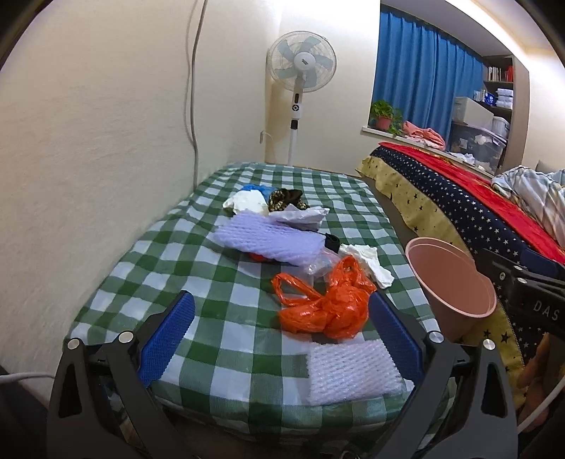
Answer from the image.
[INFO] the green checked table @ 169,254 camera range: 27.5 cm
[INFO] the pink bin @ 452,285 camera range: 41.3 cm
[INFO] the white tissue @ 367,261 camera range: 29.5 cm
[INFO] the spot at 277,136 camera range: 158.8 cm
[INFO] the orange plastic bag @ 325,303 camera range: 20.8 cm
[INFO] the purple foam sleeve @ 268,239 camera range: 29.2 cm
